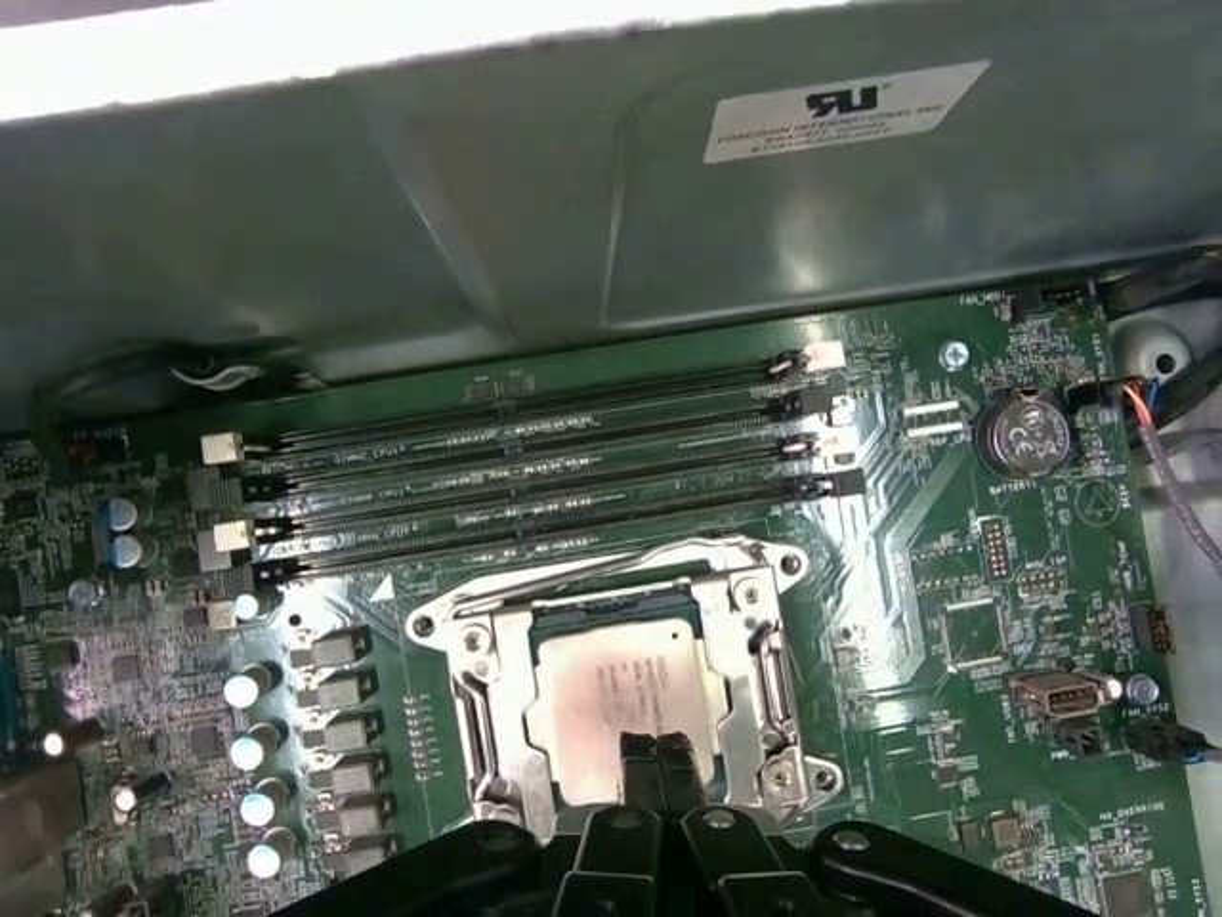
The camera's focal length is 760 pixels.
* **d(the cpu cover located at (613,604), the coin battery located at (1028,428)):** 12 centimeters
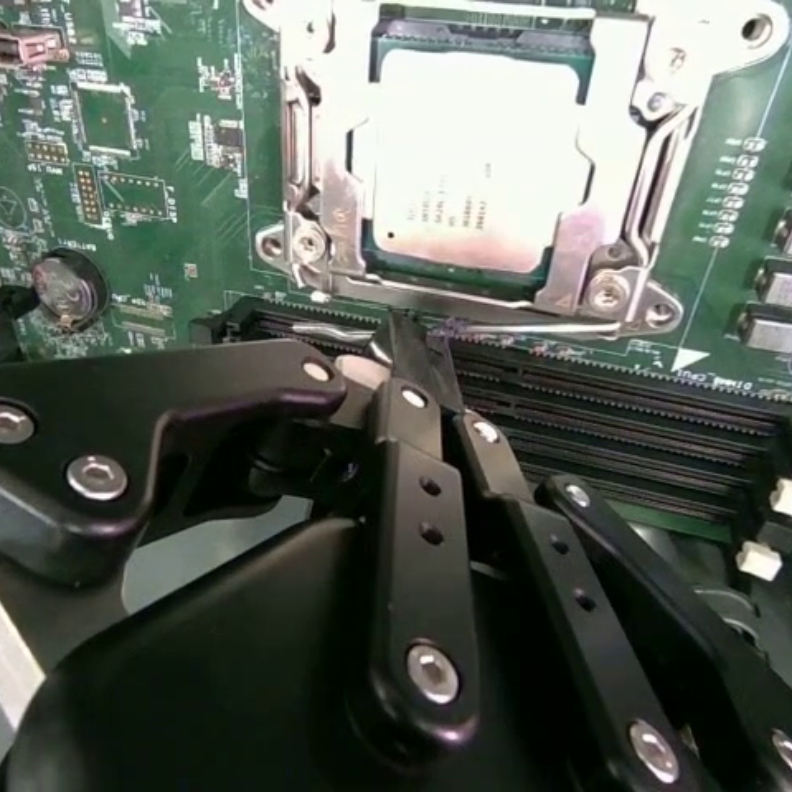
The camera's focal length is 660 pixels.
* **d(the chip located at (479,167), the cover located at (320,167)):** 4 centimeters
